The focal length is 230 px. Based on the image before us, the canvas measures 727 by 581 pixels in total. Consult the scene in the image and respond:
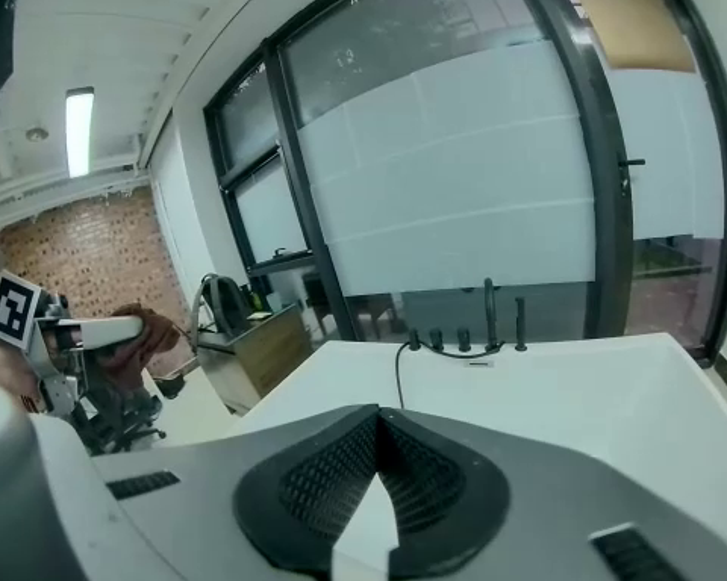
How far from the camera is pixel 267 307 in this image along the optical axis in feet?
4.288

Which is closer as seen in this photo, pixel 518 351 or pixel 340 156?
pixel 518 351

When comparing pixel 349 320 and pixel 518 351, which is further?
pixel 349 320

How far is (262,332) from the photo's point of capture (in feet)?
3.743

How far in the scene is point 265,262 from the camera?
182.9 cm

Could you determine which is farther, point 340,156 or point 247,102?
point 247,102

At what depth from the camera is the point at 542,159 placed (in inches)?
30.55

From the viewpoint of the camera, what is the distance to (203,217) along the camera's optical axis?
169.3 cm

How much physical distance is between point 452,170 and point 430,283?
625mm

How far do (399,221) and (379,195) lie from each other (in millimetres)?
185

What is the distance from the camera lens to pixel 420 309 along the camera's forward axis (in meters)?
1.410

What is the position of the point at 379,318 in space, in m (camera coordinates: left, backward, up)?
(-0.111, -1.604, -0.199)

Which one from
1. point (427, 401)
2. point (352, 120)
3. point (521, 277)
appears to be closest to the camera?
point (427, 401)

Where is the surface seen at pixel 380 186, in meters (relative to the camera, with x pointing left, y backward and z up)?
(-0.090, -1.209, 0.579)

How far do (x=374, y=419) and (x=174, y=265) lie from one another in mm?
3215

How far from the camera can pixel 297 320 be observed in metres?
1.345

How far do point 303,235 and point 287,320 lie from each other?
1.921ft

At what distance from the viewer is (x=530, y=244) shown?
3.083 feet

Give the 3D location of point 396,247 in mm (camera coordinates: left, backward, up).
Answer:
(-186, -1302, 251)

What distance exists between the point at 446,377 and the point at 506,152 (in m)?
1.041

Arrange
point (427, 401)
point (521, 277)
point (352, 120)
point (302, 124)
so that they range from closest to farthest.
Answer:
point (427, 401), point (521, 277), point (352, 120), point (302, 124)

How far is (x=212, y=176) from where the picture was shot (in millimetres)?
1726

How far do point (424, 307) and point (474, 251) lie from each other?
0.472 m
